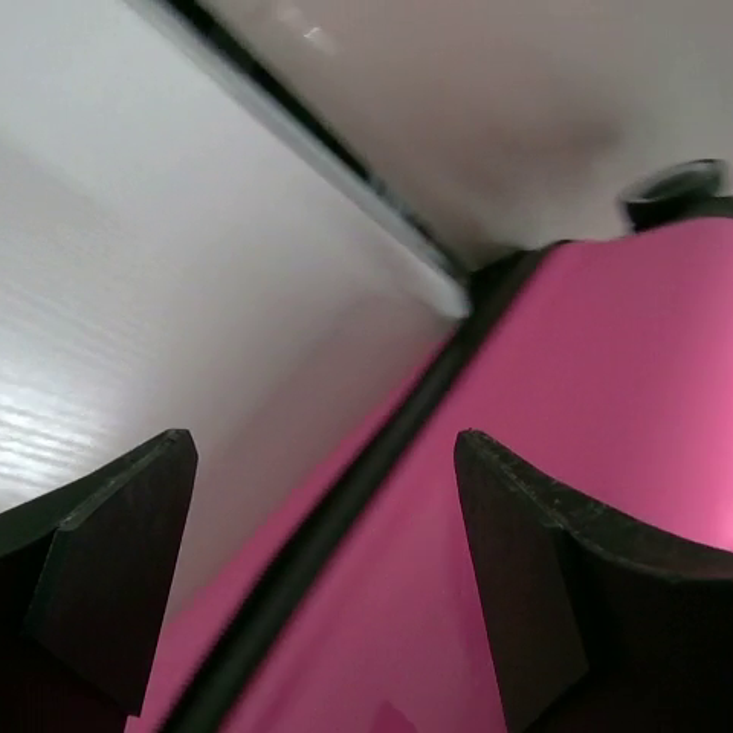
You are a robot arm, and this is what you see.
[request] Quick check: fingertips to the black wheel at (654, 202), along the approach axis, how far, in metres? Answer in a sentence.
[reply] The along-axis distance from the fingertips to the black wheel at (654, 202) works out to 0.177 m.
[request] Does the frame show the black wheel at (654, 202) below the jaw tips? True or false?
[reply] False.
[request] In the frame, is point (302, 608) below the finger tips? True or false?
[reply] True.
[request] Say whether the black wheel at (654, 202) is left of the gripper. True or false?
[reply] False
